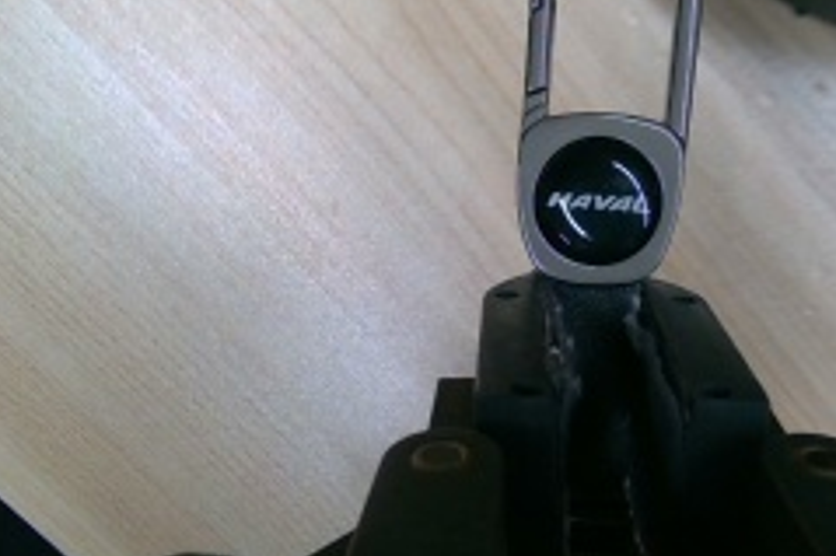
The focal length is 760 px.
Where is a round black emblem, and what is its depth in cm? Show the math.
Pixel: (596, 190)
Edge pixels: (598, 138), (598, 264)
Size in pixels = 264 − 138 = 126 px
Physical size ≈ 1.5 cm
Distance from the camera = focal length × physical size / size in pixels = 760 × 1.5 / 126 = 9.0 cm
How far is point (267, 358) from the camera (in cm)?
16.9
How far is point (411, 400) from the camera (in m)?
0.171
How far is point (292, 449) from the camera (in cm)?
17.3
